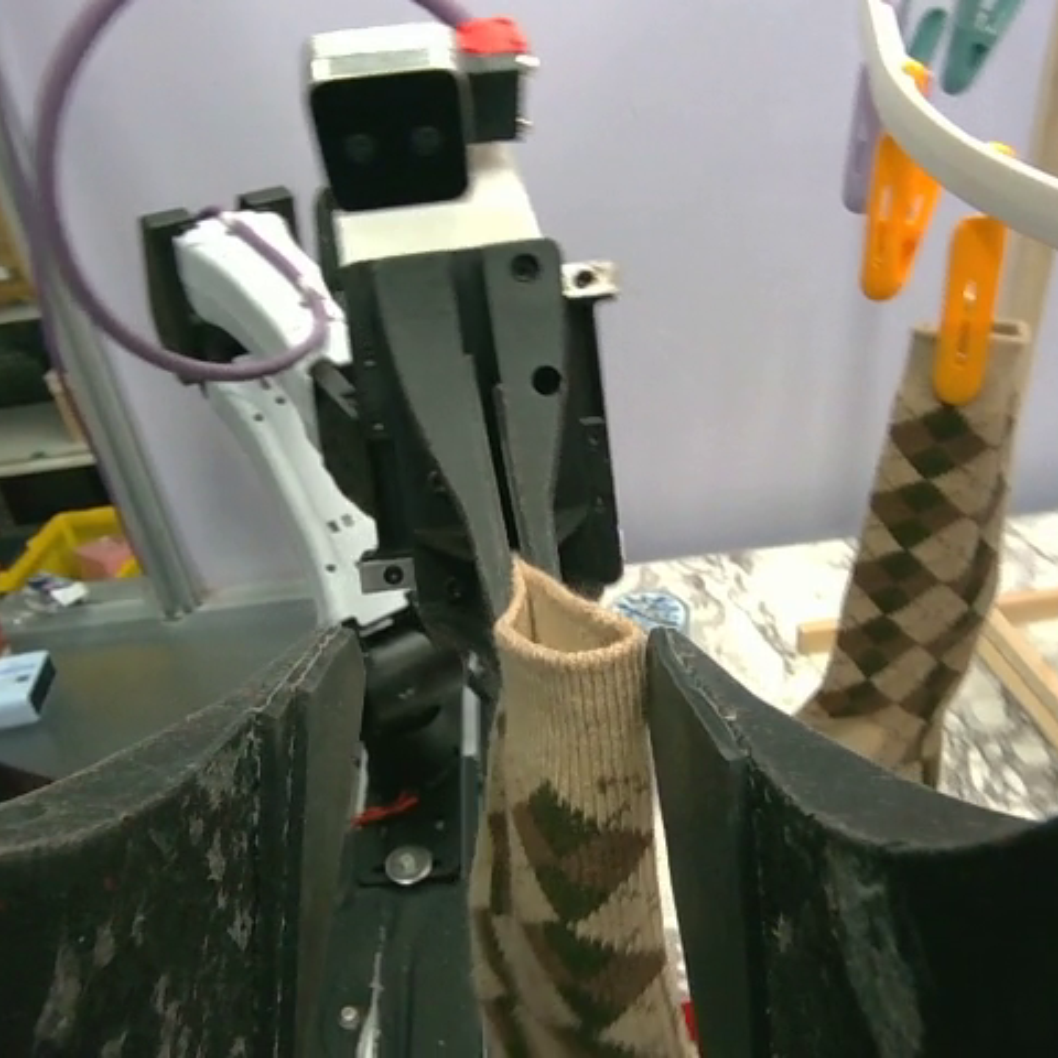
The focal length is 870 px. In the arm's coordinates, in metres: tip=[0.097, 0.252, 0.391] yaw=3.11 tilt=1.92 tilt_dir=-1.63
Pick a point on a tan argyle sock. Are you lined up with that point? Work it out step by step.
Tan argyle sock: pixel (574, 838)
Going straight down, the gripper lands at: (499, 648)
Error right in the picture ≈ 0.011 m
Error up in the picture ≈ -0.022 m
Picture right, in the arm's axes = (cos(yaw), sin(yaw)) = (cos(3.11), sin(3.11)) = (-1.000, 0.032)
Picture up, in the arm's axes = (-sin(yaw), cos(yaw)) = (-0.032, -1.000)
Move = error right * picture right + error up * picture up = 0.011 * (-1.000, 0.032) + (-0.022) * (-0.032, -1.000) = (-0.010, 0.022) m
Target = tip + move = (0.097, 0.252) + (-0.010, 0.022) = (0.087, 0.274) m
Distance to move = sqrt((-0.010)^2 + 0.022^2) = 0.024 m
Lined up (within 0.02 m)? 0.024 >= 0.02, so no
